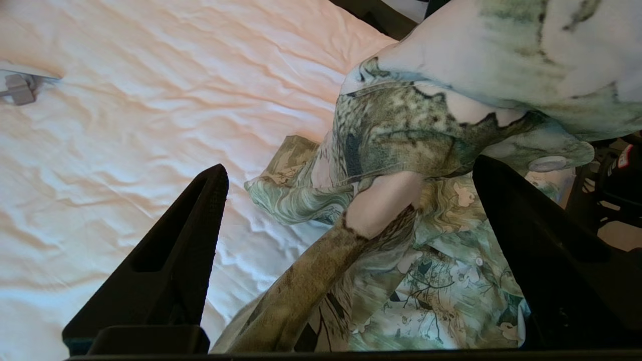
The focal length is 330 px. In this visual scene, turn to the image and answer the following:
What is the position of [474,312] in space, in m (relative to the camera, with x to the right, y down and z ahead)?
(0.214, 0.179, 0.454)

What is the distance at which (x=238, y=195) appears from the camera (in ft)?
1.69

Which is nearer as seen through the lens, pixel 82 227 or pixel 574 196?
pixel 82 227

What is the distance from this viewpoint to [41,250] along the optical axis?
45.5 cm

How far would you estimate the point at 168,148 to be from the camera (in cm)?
53.6

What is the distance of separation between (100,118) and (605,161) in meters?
0.88

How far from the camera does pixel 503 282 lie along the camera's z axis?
0.47m

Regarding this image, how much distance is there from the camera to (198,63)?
1.984 feet

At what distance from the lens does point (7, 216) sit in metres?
0.47

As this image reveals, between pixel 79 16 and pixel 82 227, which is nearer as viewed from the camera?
pixel 82 227

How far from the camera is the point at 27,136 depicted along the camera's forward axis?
52.2 centimetres

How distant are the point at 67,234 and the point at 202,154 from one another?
22.2 centimetres

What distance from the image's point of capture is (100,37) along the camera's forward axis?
609mm

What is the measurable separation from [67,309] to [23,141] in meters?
0.29

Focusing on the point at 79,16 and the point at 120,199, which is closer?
the point at 120,199

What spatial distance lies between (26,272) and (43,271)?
0.02 meters

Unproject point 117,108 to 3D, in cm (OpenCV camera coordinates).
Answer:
(-35.3, -13.3, 55.6)
